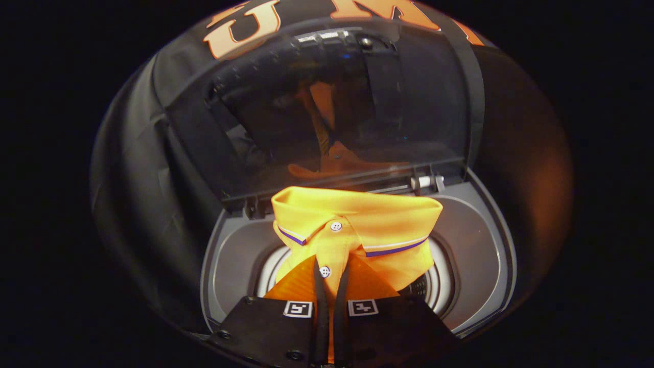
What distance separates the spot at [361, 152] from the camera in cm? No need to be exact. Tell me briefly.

Somewhere near 17 cm.

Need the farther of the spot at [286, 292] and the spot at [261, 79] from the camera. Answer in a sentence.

The spot at [261, 79] is further away.

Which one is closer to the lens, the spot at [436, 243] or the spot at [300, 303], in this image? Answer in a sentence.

It looks like the spot at [300, 303] is nearer.

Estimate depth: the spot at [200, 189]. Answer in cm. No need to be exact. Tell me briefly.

Looks like 53 cm.

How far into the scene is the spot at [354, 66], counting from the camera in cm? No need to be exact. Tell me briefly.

Around 11 cm.

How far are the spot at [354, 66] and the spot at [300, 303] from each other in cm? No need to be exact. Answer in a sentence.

I'd say 21 cm.

